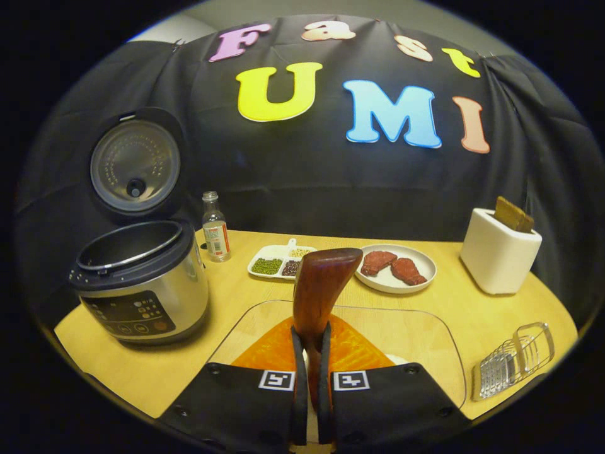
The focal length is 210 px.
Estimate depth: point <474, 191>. 60.1 centimeters.
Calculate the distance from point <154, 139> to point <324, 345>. 40.3 centimeters.
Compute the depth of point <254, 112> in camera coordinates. 60.0 centimeters.
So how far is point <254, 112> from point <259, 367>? 76.8 centimeters.
